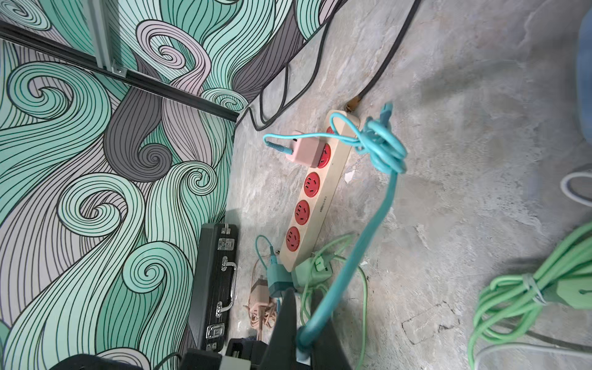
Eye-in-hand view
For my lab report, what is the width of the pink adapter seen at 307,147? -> about 1.9 in
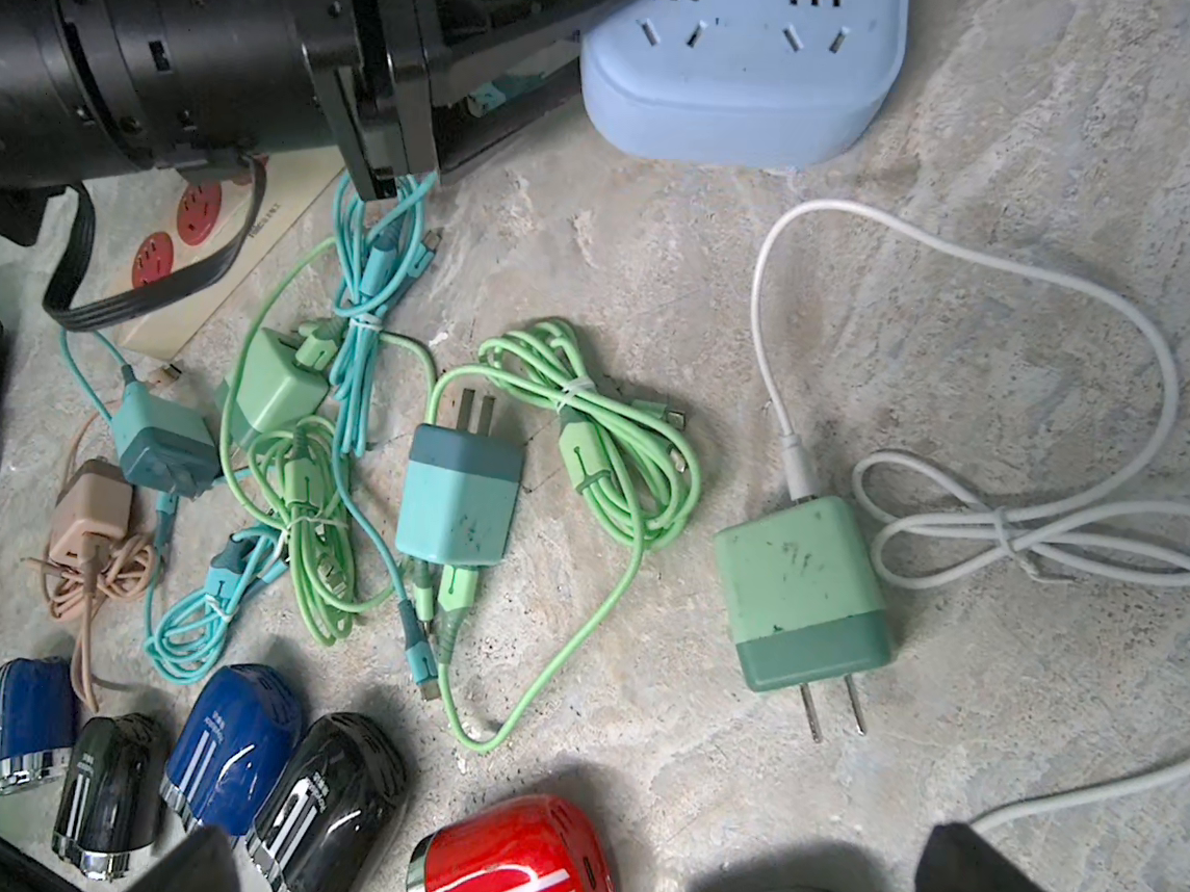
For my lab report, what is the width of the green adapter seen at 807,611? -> about 1.7 in
